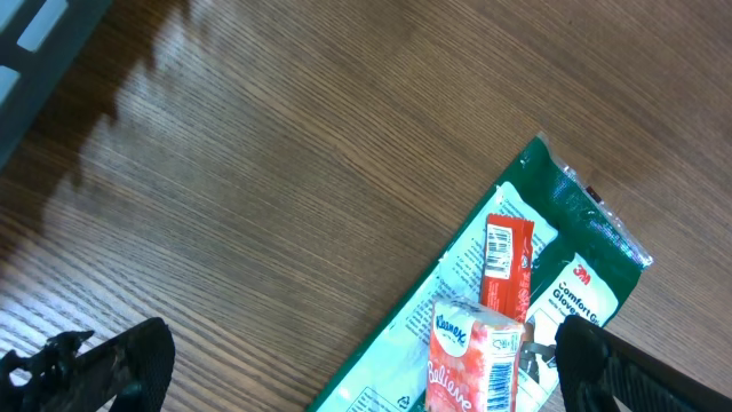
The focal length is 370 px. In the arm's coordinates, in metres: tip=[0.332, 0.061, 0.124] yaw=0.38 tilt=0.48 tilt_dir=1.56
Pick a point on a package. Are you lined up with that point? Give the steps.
Package: pixel (476, 335)
Spot straight below the gripper: (322, 258)
Gap right in the picture ≈ 0.073 m
Gap up in the picture ≈ -0.032 m
Picture right, in the arm's axes = (cos(yaw), sin(yaw)) = (cos(0.38), sin(0.38)) = (0.929, 0.371)
Picture up, in the arm's axes = (-sin(yaw), cos(yaw)) = (-0.371, 0.929)
Move = gap right * picture right + gap up * picture up = 0.073 * (0.929, 0.371) + (-0.032) * (-0.371, 0.929) = (0.080, -0.003) m
Target = tip + move = (0.332, 0.061) + (0.080, -0.003) = (0.412, 0.058) m
Distance to move = sqrt(0.080^2 + (-0.003)^2) = 0.080 m
Lined up (within 0.02 m)? 0.080 >= 0.02, so no
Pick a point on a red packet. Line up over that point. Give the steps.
Red packet: pixel (509, 230)
Spot straight below the gripper: (322, 258)
Gap right in the picture ≈ 0.115 m
Gap up in the picture ≈ 0.019 m
Picture right, in the arm's axes = (cos(yaw), sin(yaw)) = (cos(0.38), sin(0.38)) = (0.929, 0.371)
Picture up, in the arm's axes = (-sin(yaw), cos(yaw)) = (-0.371, 0.929)
Move = gap right * picture right + gap up * picture up = 0.115 * (0.929, 0.371) + 0.019 * (-0.371, 0.929) = (0.100, 0.060) m
Target = tip + move = (0.332, 0.061) + (0.100, 0.060) = (0.432, 0.121) m
Distance to move = sqrt(0.100^2 + 0.060^2) = 0.117 m
Lined up before the move (within 0.02 m)? 0.117 >= 0.02, so no
